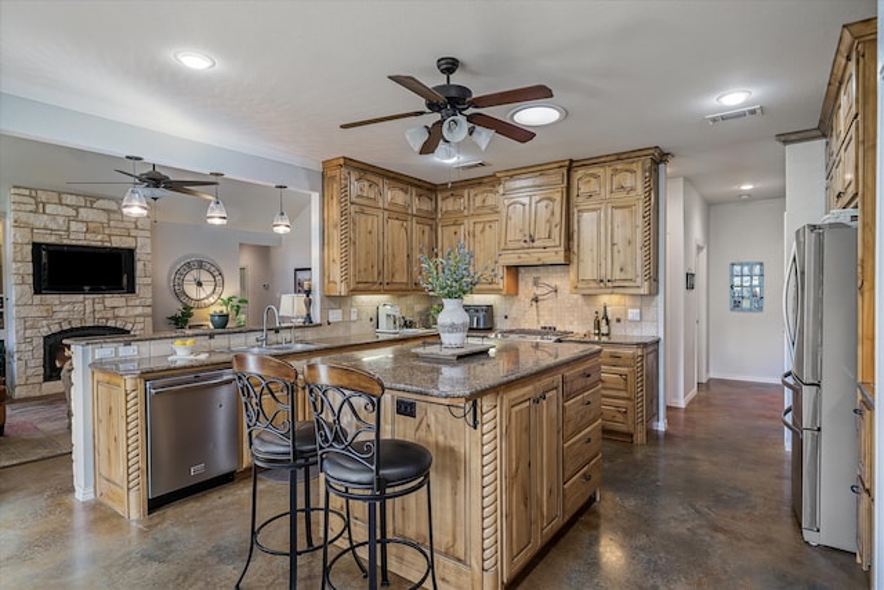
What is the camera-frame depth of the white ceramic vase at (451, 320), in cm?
274.2
